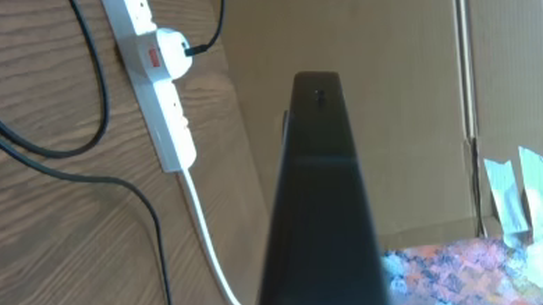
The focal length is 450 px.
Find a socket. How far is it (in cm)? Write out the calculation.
Pixel: (152, 45)
Opposite edges: (129, 80), (191, 58)
Apparent size = sqrt((191 - 129)^2 + (80 - 58)^2) = 66 px
True size: about 6.9 cm
Distance from the camera = focal length * true size / apparent size = 450 * 6.9 / 66 = 47.0 cm
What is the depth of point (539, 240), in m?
0.983
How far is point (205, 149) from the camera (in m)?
0.664
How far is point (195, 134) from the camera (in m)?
0.636
